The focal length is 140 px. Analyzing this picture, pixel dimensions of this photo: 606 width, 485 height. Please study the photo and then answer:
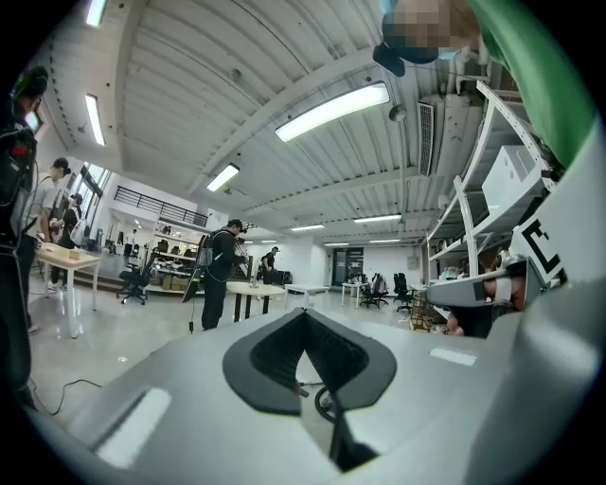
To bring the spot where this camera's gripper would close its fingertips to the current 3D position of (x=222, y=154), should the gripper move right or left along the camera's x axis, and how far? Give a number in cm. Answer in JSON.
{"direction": "left", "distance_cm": 126.1}

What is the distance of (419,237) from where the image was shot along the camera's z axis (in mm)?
4735

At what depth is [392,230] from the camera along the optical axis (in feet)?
16.85

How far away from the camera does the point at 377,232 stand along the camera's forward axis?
18.194 ft

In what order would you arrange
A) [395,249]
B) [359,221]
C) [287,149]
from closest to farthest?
1. [287,149]
2. [359,221]
3. [395,249]

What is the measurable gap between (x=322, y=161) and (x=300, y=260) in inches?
168.80

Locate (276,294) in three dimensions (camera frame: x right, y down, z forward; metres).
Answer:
(-0.336, 0.744, 1.830)

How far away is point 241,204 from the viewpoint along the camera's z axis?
4.17 m

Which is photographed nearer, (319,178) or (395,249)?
(319,178)

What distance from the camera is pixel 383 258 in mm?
5474

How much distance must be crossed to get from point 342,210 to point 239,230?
3.11 meters

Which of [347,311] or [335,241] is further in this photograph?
[335,241]

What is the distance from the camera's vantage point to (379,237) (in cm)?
544.2

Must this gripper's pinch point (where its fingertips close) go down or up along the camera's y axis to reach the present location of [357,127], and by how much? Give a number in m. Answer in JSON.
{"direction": "up", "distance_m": 1.534}

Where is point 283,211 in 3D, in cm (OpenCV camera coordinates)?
(-56.5, -88.6, 454.7)

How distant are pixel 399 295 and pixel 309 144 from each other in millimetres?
4746

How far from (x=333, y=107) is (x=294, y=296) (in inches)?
218.94

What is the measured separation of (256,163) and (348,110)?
1900 mm

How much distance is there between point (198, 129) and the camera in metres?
1.54

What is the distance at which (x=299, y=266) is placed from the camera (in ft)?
19.29

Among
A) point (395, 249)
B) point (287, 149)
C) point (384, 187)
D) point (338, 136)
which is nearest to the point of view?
point (338, 136)

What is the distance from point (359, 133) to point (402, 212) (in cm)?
275.6

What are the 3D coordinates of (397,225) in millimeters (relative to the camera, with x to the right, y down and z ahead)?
(3511, -477, 4618)

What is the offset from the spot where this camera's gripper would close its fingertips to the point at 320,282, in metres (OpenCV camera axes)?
(0.838, 1.852, 5.884)

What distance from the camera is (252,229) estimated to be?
19.290 ft

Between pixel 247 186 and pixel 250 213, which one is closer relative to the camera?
pixel 247 186

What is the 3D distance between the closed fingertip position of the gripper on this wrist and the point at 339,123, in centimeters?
216.5
